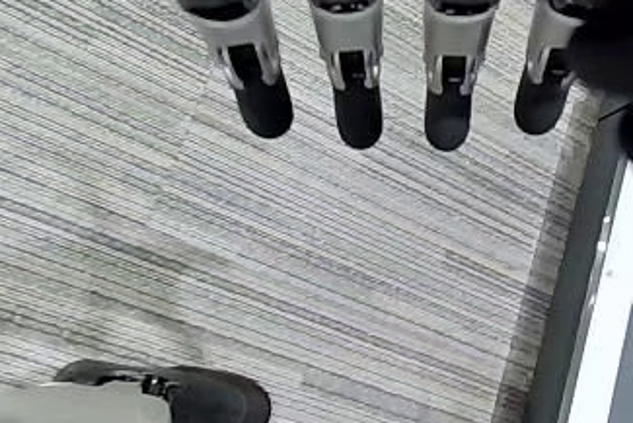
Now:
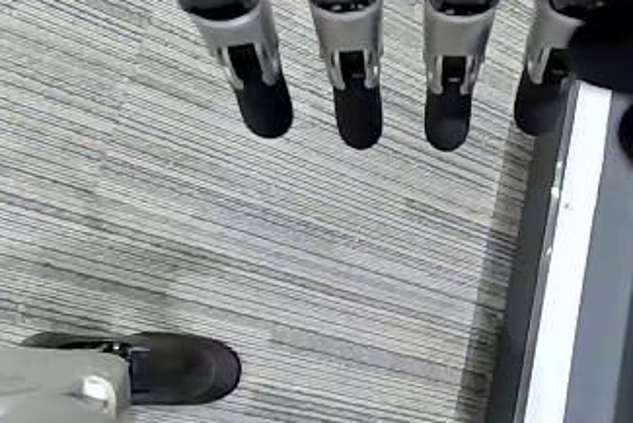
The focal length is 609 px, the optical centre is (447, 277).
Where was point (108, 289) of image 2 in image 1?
[150, 320]
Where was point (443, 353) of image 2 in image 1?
[470, 408]
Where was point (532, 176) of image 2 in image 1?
[572, 238]
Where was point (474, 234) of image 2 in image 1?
[510, 290]
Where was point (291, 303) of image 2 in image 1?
[324, 346]
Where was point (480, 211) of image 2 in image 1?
[517, 267]
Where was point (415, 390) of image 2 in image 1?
out of view
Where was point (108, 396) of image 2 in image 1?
out of view
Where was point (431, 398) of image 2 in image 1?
out of view
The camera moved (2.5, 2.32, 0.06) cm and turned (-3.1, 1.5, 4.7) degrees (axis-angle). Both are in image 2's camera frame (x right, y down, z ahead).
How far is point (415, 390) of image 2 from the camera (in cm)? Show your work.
Match in image 1: out of view, so can't triangulate
Depth by eye ≈ 70.9 cm
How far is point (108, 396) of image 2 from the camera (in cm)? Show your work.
Match in image 1: out of view, so can't triangulate
Depth by eye ≈ 33.4 cm
